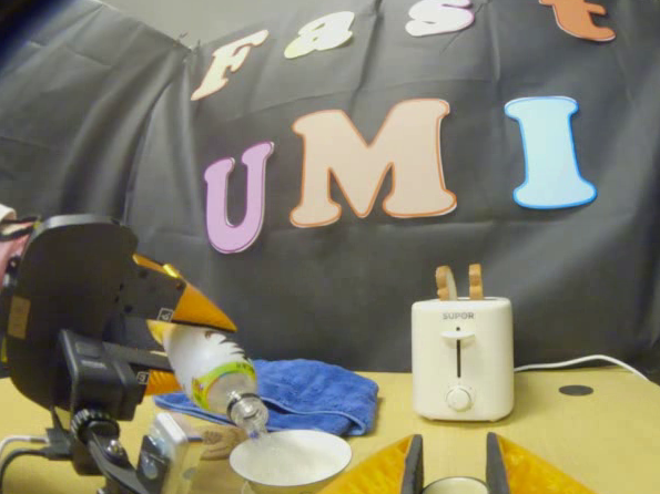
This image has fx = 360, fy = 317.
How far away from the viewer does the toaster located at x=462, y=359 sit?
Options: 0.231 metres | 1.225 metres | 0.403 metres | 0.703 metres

0.403 metres

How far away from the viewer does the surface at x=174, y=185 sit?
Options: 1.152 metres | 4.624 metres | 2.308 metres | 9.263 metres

1.152 metres

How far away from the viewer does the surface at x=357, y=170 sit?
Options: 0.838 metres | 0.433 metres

0.838 metres

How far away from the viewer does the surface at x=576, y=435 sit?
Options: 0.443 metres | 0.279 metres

0.279 metres

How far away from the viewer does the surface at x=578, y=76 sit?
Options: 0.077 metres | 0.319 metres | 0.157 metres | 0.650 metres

0.650 metres

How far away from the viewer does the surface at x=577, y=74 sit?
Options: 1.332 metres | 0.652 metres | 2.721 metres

0.652 metres

